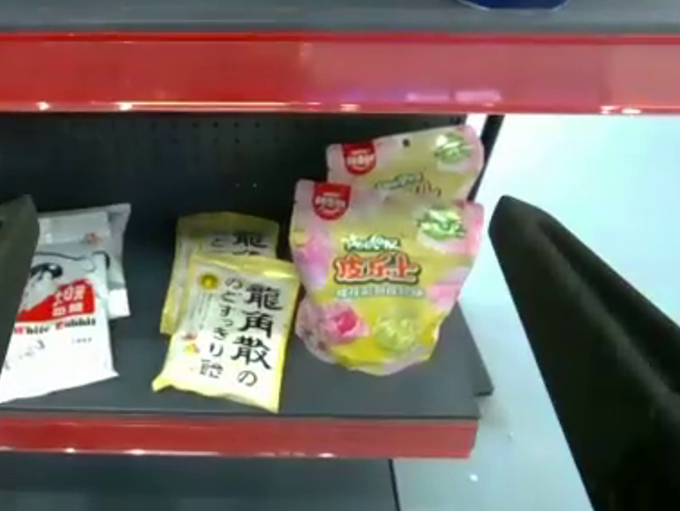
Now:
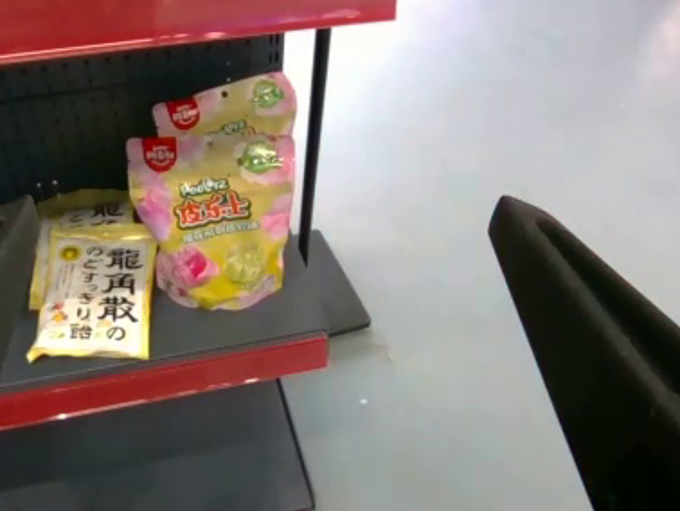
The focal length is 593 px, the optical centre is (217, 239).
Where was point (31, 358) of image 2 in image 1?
[156, 388]
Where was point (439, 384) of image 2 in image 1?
[566, 477]
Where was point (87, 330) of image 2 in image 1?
[218, 368]
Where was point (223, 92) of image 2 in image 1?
[405, 141]
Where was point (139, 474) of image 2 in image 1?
[228, 507]
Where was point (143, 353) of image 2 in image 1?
[272, 404]
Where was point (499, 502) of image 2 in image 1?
out of view
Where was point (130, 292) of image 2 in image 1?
[266, 335]
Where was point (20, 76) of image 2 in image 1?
hidden
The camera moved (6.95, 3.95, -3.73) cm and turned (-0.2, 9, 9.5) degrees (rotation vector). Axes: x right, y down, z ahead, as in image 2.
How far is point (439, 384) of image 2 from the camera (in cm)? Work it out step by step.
Same point in image 1: (566, 477)
Lens distortion: small
Corrected for the turn = (566, 477) rotated by (0.2, -9, -9.5) degrees = (481, 407)
Disparity in x = 481 - 439 = 42 px
Pixels from centre = 481 - 217 = 264 px
Depth = (focal length * move right - pixels from centre * move ahead) / disparity = (593 * 6.95 - 264 * (-3.73)) / 42 = (4121.35 - (-984.72)) / 42 = 5106.07 / 42 = 121.6 cm
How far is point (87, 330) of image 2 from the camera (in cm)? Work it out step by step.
Same point in image 1: (218, 368)
Lens distortion: small
Corrected for the turn = (218, 368) rotated by (0.2, -9, -9.5) degrees = (146, 373)
Disparity in x = 146 - 87 = 59 px
Pixels from centre = 146 - 217 = -71 px
Depth = (focal length * move right - pixels from centre * move ahead) / disparity = (593 * 6.95 - (-71) * (-3.73)) / 59 = (4121.35 - 264.83) / 59 = 3856.52 / 59 = 65.4 cm
